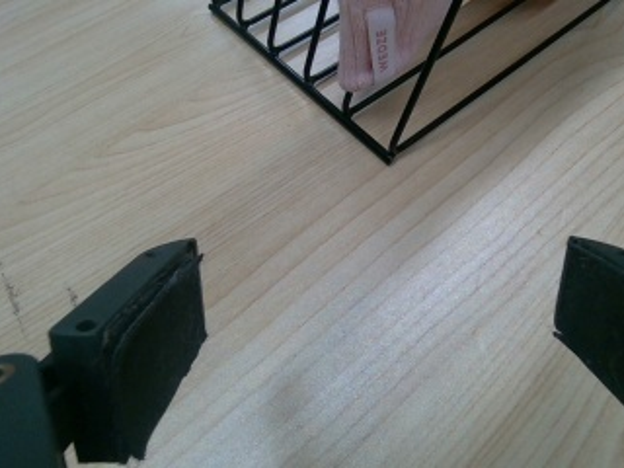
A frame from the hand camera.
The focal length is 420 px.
[request] Tell me how far into the scene the small fabric tag at (383, 47) sits, measured from the camera. Report lengths in inches. Roughly is fine.
[reply] I'd say 7 in.
[request] Which one is closer to the lens, the surface at (151, 312) or the surface at (445, 303), in this image?
[reply] The closer one is the surface at (151, 312).
[request] in the picture how much farther away the surface at (268, 205) is than the surface at (416, 400)
Report lengths in inches. Roughly is fine.
[reply] About 2 in further away.
